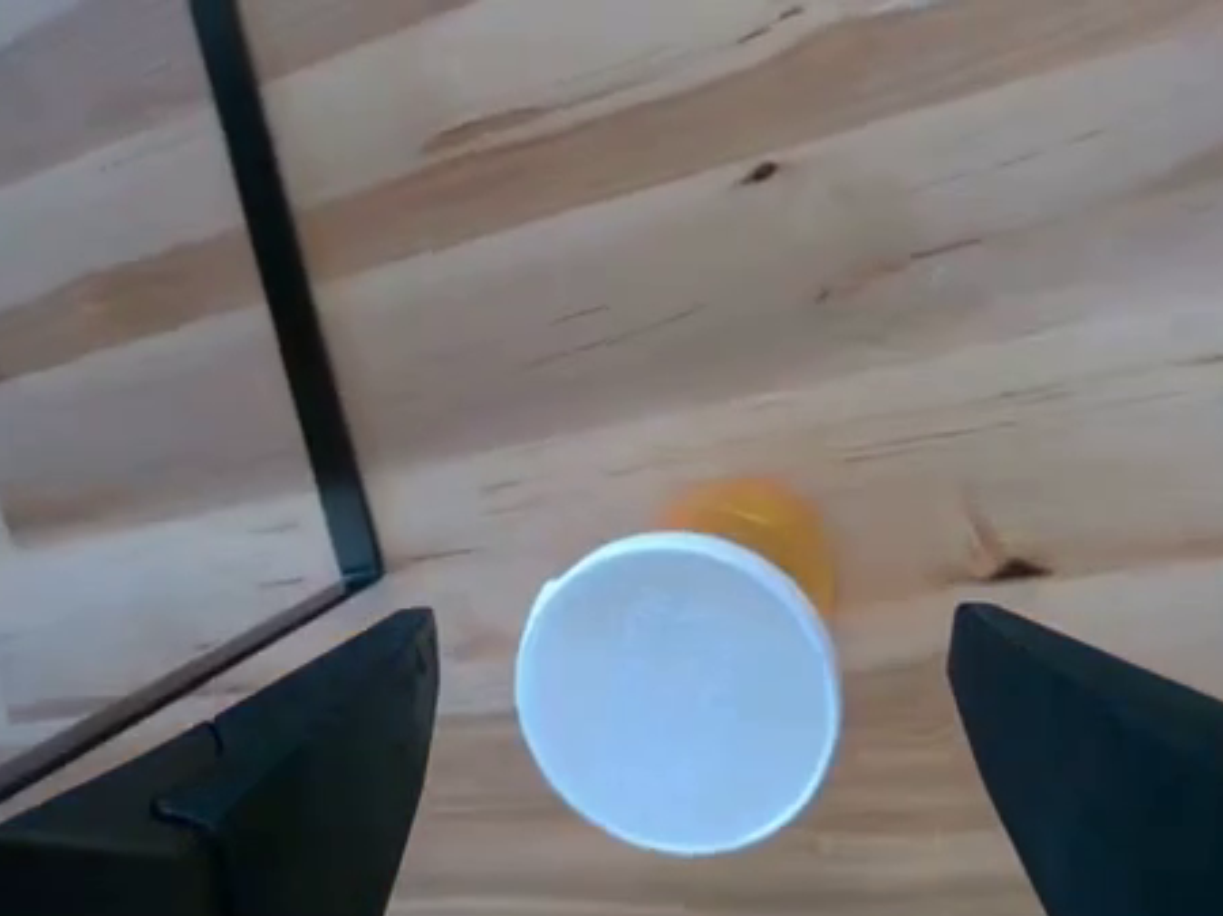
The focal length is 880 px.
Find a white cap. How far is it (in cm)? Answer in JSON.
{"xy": [675, 664], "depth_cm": 11.9}
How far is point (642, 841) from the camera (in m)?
0.125
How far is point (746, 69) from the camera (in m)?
0.169
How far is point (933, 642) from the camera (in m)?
0.179
